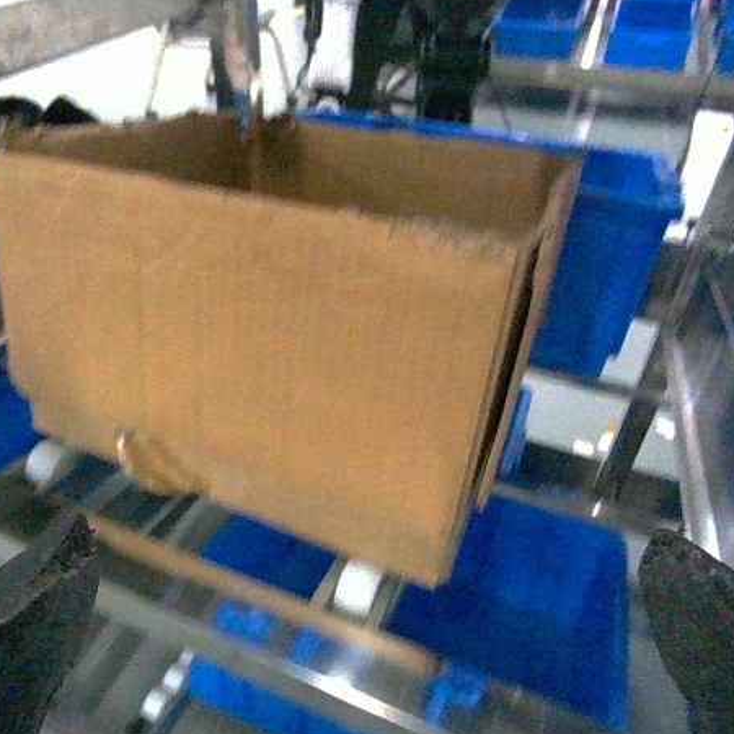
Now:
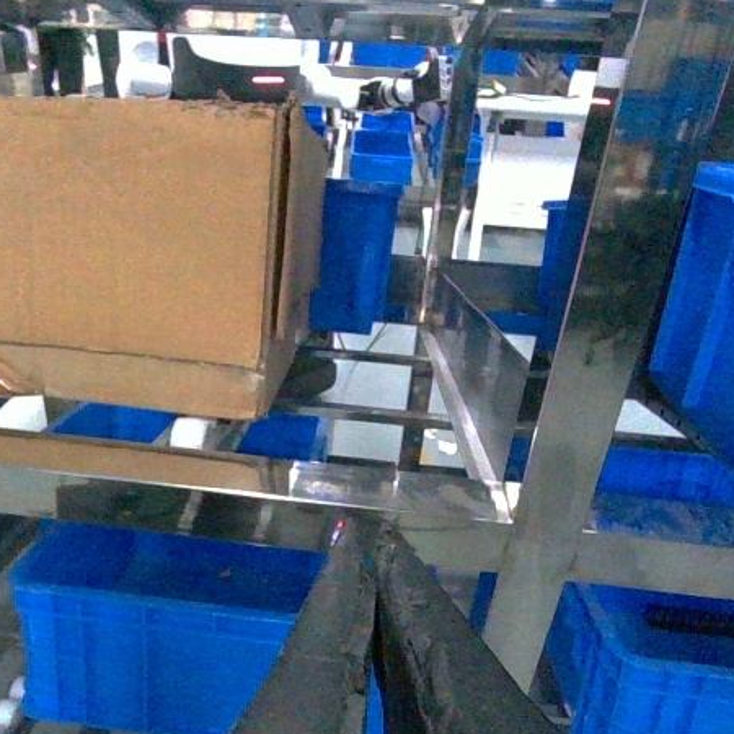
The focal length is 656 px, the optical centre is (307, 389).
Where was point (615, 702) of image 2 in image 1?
out of view
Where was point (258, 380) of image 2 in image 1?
[444, 549]
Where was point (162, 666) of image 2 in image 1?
hidden
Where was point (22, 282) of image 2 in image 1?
[190, 390]
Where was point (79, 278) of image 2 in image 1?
[249, 400]
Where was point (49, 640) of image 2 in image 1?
hidden
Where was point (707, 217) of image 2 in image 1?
out of view
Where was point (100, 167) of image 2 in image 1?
[282, 287]
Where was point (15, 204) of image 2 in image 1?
[186, 310]
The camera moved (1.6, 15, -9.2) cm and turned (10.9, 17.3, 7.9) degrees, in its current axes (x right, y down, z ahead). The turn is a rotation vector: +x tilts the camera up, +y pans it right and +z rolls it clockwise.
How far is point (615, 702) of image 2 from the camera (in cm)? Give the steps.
In image 1: out of view, so can't triangulate
Estimated depth ≈ 59.7 cm
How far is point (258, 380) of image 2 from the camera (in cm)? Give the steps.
In image 1: (444, 549)
Lens distortion: small
With the camera's turn undone = (444, 549) rotated by (-10.9, -17.3, -7.9) degrees = (277, 677)
Shift in y = 677 - 380 = 297 px
Pixels from centre = 677 - 389 = 288 px
Depth = (focal length · move down - pixels from centre · move ahead) / shift = (656 · 15 - 288 · (-9.2)) / 297 = (9840 - (-2649.6)) / 297 = 12489.6 / 297 = 42.1 cm
